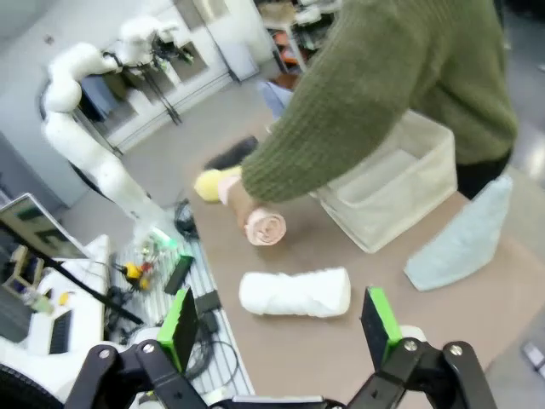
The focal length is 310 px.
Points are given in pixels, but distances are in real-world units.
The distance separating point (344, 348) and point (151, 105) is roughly 4.30 m.
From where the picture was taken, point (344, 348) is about 0.52 m away.
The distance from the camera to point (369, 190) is 0.73 m.
